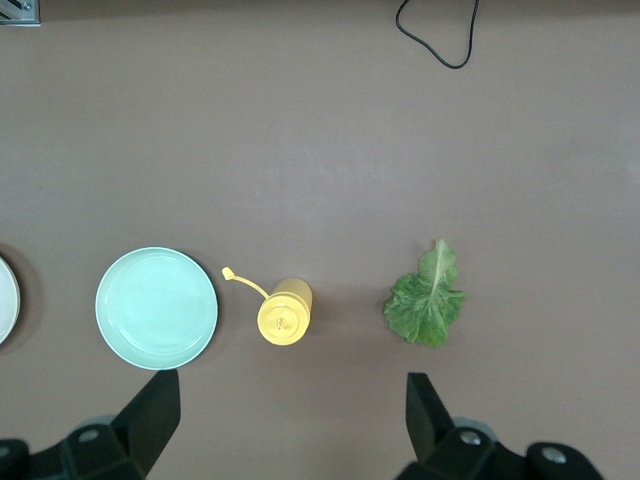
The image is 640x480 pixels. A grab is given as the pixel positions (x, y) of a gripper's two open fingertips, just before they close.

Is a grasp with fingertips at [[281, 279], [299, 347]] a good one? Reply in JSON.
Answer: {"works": true}

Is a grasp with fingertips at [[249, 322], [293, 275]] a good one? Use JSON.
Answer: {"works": false, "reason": "slips"}

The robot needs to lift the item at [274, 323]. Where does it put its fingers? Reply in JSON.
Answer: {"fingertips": [[256, 300], [314, 331]]}

